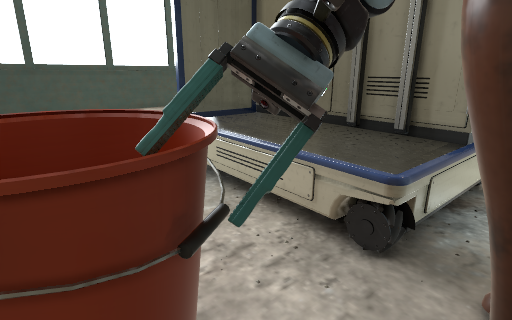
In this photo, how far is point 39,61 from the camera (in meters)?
2.202

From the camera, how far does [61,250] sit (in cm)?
16.6

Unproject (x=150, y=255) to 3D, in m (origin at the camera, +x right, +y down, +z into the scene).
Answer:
(-0.072, 0.065, 0.208)

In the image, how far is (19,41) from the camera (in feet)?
6.918

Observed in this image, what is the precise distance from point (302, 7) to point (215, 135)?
0.128 meters

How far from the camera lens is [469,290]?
0.466 m

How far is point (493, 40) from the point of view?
0.116 m

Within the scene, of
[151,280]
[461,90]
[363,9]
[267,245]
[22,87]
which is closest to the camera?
[151,280]

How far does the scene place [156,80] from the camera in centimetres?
274.9

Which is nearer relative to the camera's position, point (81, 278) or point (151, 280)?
point (81, 278)

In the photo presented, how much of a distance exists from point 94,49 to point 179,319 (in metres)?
2.656

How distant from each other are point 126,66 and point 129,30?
0.966 ft

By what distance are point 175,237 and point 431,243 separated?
55.2 cm

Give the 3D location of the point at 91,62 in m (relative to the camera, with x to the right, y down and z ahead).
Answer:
(-1.295, -0.768, 2.412)

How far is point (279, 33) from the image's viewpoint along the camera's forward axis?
0.840ft

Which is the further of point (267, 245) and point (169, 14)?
point (169, 14)

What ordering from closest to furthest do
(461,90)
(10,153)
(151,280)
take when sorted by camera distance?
(151,280) → (10,153) → (461,90)

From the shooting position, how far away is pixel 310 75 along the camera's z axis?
253 mm

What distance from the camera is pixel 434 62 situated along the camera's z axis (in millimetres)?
702

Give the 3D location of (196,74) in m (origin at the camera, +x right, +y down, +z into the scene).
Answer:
(-0.050, -0.072, 0.257)

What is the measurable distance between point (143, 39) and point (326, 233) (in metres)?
2.570

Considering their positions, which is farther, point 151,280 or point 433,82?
point 433,82

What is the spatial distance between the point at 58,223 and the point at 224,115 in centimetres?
99.0
